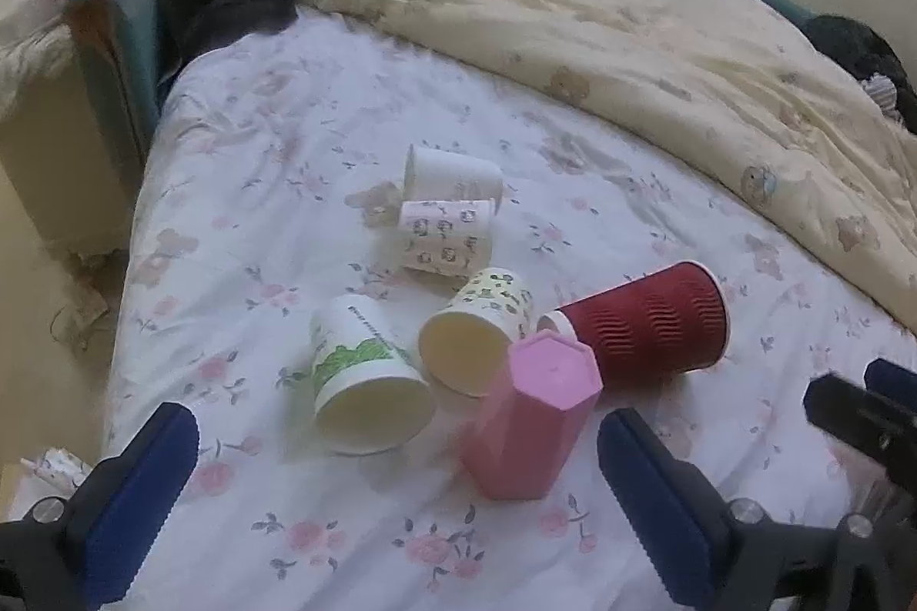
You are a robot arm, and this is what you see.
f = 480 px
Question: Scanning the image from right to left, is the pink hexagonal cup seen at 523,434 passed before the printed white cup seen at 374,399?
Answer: yes

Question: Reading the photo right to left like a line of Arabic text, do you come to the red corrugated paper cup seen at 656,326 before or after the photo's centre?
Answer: before

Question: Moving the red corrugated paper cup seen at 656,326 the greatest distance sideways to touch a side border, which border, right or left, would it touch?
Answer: left

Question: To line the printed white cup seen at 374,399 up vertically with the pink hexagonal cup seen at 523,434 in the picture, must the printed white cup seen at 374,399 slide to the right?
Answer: yes

